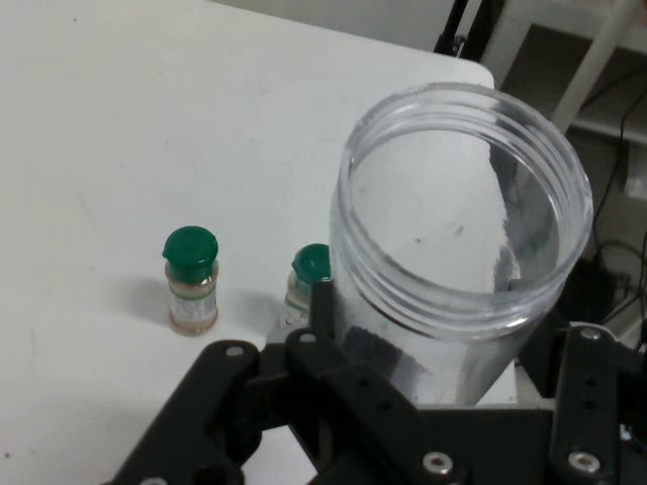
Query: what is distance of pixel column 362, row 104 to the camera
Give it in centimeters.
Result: 69.1
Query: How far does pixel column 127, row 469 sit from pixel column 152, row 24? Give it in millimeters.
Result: 700
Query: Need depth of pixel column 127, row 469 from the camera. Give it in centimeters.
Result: 9.9
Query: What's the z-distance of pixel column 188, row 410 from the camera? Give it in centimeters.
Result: 11.7
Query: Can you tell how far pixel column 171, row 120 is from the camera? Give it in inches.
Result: 24.8
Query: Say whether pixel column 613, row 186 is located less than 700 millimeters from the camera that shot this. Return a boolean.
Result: false
